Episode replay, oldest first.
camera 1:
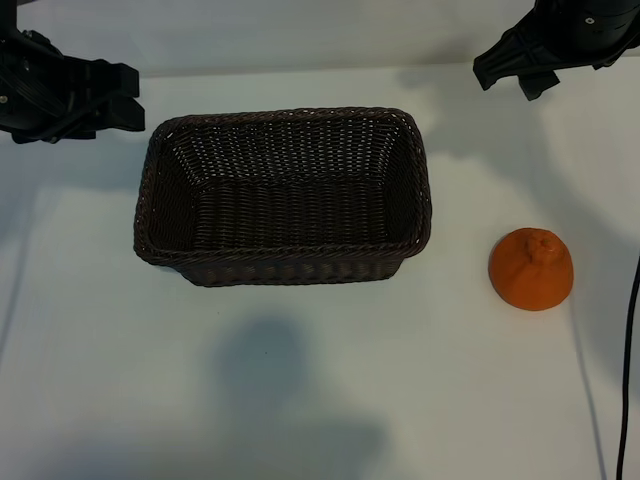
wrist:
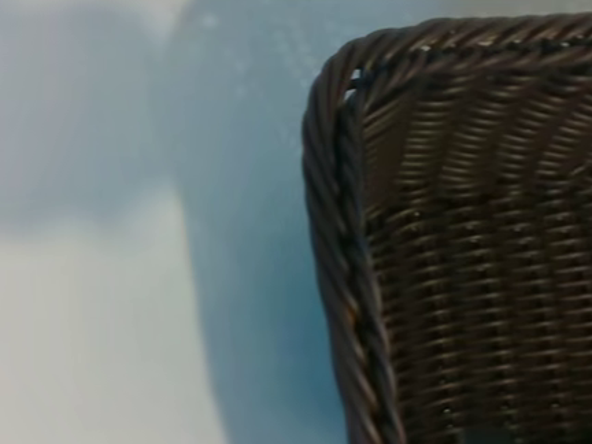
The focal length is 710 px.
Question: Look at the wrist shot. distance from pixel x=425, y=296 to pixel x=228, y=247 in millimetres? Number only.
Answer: 62

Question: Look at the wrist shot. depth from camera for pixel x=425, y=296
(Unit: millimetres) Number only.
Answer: 208

